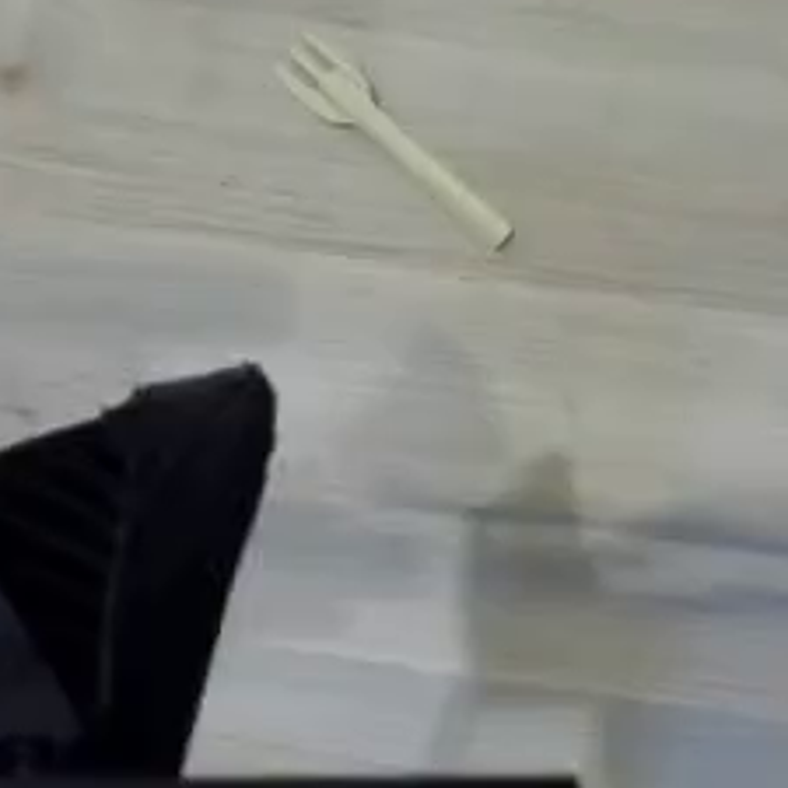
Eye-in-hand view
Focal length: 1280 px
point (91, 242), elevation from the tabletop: 0.000 m
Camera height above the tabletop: 0.480 m
